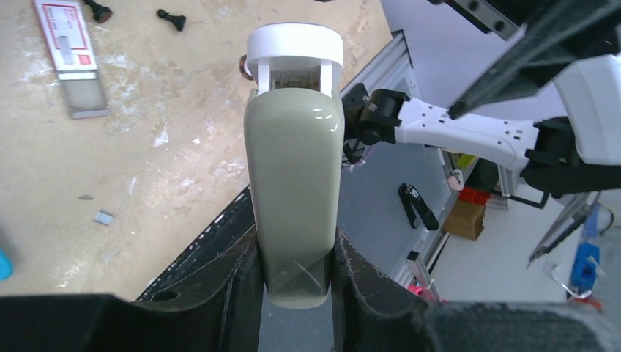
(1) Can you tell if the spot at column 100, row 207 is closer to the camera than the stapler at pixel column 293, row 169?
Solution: No
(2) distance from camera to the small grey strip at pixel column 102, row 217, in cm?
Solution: 37.9 centimetres
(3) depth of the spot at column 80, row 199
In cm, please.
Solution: 36.1 centimetres
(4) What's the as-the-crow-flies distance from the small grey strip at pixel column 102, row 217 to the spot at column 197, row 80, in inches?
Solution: 8.5 inches
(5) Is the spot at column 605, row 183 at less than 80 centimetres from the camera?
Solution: Yes
